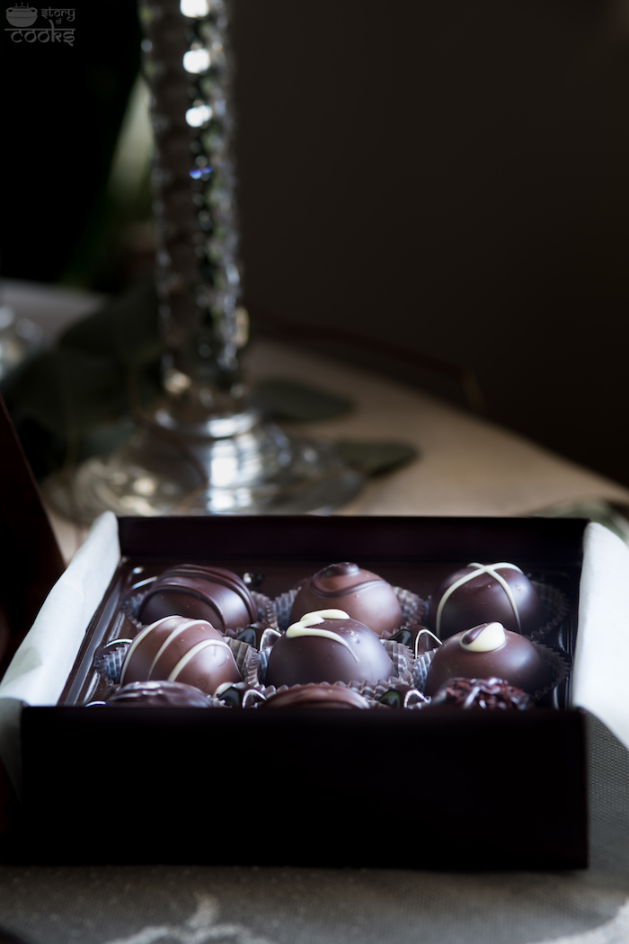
What's the end-to-end length of the fluted paper liner at 363,688?
(A) 26 millimetres (B) 41 millimetres
Answer:
B
Give an estimate of the overall length of the chocolate truffle at 327,653.
(A) 15 millimetres (B) 28 millimetres
Answer:
B
From this vantage point, how far off is the glass candle holder base?
(A) 275 millimetres (B) 522 millimetres (C) 145 millimetres (D) 989 millimetres
Answer:
B
Determine the length of the glass candle holder base.
(A) 235 millimetres (B) 118 millimetres (C) 467 millimetres
Answer:
B
